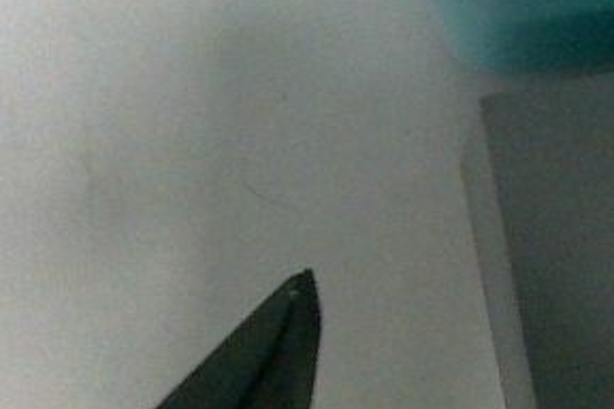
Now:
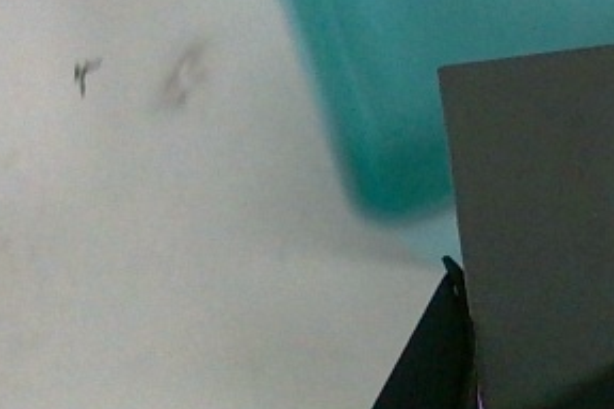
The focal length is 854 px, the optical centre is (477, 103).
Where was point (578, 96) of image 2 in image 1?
moved
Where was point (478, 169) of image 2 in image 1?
moved
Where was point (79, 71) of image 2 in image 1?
out of view
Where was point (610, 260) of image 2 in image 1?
moved
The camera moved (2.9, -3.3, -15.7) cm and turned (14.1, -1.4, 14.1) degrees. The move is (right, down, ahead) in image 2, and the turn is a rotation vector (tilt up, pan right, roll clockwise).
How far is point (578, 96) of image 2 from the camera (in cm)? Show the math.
In image 1: it moved, so can't triangulate
Depth by eye ≈ 8.6 cm
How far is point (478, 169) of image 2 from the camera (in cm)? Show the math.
In image 1: it moved, so can't triangulate
Depth by eye ≈ 8.6 cm
